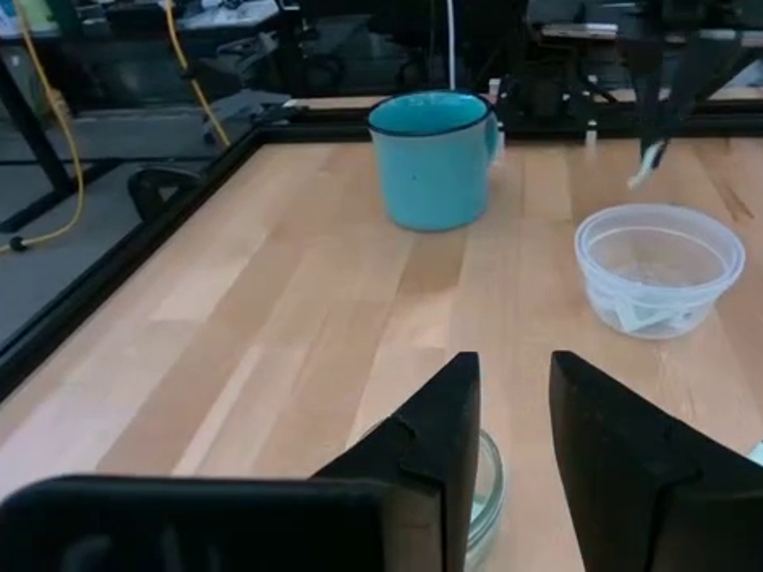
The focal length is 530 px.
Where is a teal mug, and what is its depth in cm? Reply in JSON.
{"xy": [444, 151], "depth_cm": 42.6}
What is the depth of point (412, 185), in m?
0.45
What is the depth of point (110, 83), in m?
3.17
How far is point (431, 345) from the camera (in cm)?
36.3
